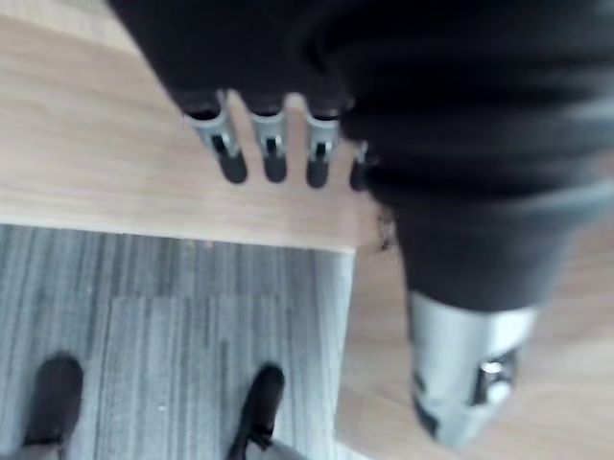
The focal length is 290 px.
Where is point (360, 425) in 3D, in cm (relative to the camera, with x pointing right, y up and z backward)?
(10.5, -42.7, -65.3)

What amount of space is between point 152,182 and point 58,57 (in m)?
0.264

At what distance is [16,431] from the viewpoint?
411 mm

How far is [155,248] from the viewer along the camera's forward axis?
22.61 inches

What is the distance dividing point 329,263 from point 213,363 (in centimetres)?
36.7

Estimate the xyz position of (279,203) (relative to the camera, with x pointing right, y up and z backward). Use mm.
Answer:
(-79, 75, -667)

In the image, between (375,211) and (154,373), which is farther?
(375,211)

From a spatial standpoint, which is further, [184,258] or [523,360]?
[184,258]

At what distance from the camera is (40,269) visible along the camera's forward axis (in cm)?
47.7

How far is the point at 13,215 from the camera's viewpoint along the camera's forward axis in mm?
438

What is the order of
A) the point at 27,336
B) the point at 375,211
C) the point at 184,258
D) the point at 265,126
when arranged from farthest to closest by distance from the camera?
the point at 375,211, the point at 184,258, the point at 27,336, the point at 265,126

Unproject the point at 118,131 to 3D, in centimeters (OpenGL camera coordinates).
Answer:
(-35.4, 18.9, -52.9)

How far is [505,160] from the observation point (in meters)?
0.044

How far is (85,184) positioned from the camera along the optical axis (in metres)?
0.483

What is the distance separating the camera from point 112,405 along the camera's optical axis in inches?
18.84

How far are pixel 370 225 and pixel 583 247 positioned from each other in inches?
16.39

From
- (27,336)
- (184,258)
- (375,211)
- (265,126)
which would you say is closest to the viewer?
(265,126)

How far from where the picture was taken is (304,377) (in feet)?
2.181

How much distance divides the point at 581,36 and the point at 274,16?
43mm

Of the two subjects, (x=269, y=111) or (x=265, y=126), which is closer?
(x=269, y=111)

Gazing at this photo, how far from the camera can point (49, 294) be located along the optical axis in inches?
18.66

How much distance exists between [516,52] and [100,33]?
0.732 meters
